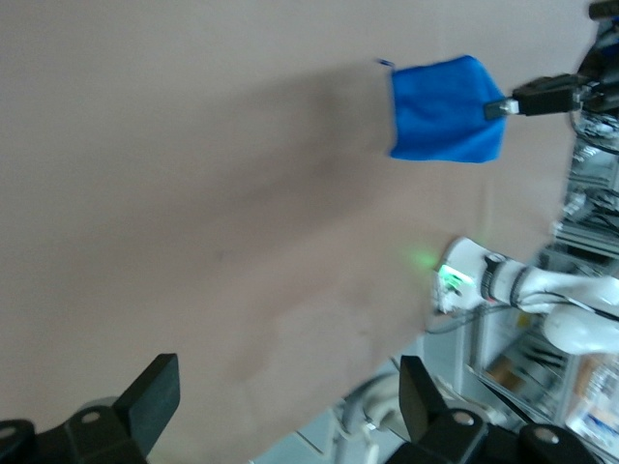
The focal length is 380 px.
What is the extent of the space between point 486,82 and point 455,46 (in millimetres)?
375

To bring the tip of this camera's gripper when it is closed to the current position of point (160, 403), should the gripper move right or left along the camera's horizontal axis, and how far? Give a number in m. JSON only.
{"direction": "left", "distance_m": 0.045}

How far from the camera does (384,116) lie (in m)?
0.76

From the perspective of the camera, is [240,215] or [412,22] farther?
[412,22]

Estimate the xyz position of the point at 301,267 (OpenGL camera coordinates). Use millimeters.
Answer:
(-22, -62, -746)

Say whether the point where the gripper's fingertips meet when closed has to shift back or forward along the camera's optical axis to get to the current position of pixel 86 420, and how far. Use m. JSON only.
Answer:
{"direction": "back", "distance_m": 0.060}

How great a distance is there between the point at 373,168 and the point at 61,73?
1.804 ft

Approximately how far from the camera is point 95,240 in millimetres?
514

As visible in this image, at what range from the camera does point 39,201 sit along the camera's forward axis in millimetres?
464

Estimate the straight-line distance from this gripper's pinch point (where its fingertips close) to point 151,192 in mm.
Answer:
455

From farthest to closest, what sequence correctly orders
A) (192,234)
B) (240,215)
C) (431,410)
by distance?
1. (240,215)
2. (192,234)
3. (431,410)

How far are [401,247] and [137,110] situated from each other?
25.42 inches

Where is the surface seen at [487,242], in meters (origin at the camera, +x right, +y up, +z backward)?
(0.547, -0.019, -1.164)

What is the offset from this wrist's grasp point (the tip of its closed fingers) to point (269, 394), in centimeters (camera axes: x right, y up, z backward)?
(-8.1, -27.5, -62.9)

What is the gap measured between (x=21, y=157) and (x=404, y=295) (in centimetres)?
83.4

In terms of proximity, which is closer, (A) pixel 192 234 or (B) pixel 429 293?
(A) pixel 192 234

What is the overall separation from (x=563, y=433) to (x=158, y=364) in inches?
5.11

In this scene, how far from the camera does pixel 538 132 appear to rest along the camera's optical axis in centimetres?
115.8

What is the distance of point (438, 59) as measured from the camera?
0.81 m

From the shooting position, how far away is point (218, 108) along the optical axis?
0.56 metres

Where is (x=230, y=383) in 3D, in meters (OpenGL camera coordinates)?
(-0.158, -0.285, -0.723)

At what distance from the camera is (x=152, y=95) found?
0.51 m

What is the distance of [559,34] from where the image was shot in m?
1.06

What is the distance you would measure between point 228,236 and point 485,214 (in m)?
0.81

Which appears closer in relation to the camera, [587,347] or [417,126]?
[417,126]

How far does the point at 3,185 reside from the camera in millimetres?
440

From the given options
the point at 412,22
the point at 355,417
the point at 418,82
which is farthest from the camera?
the point at 355,417
